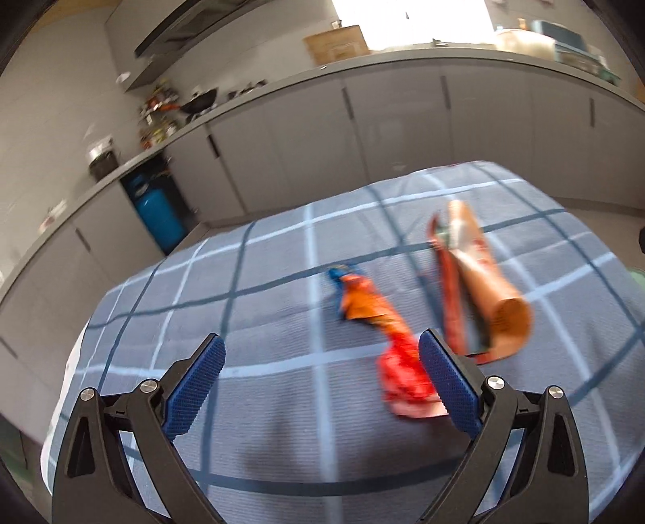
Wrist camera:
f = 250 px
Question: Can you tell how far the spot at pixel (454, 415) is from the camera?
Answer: 6.9 cm.

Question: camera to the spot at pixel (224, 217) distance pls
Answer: Maybe 162.5 cm.

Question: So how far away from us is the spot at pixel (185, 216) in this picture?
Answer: I'd estimate 166.8 cm.

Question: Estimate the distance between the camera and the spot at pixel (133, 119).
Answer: I'd say 141.4 cm.

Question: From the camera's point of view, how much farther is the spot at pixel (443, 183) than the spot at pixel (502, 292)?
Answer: The spot at pixel (443, 183) sits 21.4 cm further back.

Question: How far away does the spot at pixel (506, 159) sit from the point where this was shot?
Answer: Looks like 81.7 cm.

